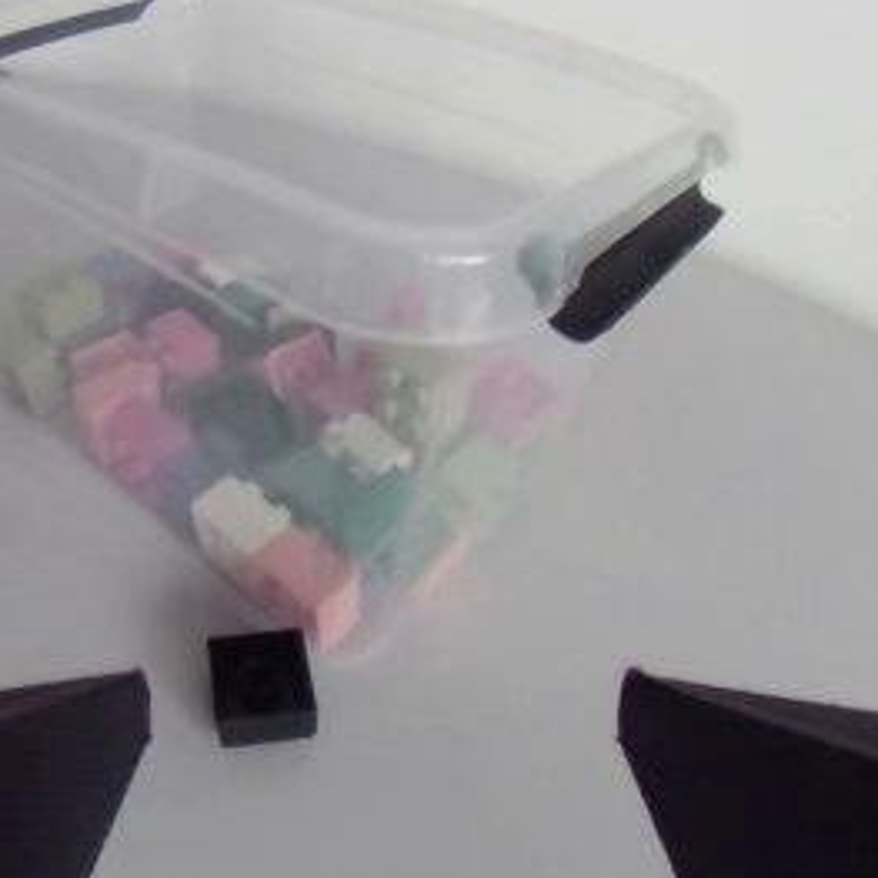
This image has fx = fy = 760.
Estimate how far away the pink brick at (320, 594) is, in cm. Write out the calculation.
Physical size ~ 3.9 cm
Opposite edges: (261, 551), (356, 620)
Size in pixels = sqrt((356 - 261)**2 + (620 - 551)**2) = 117 px
Distance from the camera = focal length * physical size / size in pixels = 760 * 3.9 / 117 = 25.3 cm
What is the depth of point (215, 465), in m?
0.242
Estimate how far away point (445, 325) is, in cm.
12.0
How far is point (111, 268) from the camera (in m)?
0.199
